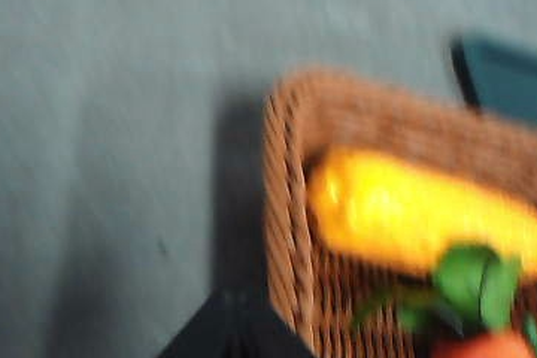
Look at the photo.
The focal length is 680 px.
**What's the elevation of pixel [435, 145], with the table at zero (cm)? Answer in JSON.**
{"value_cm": 5.0}

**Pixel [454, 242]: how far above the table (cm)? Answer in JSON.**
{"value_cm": 5.3}

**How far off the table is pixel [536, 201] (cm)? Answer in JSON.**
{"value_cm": 3.8}

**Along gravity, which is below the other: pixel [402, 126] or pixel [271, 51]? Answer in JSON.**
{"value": "pixel [271, 51]"}

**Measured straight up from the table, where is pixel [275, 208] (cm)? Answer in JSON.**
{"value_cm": 6.4}

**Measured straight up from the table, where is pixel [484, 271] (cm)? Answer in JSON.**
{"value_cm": 5.2}

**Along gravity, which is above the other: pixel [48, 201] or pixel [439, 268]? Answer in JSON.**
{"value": "pixel [439, 268]"}

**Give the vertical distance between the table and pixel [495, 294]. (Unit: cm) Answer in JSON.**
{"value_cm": 4.7}

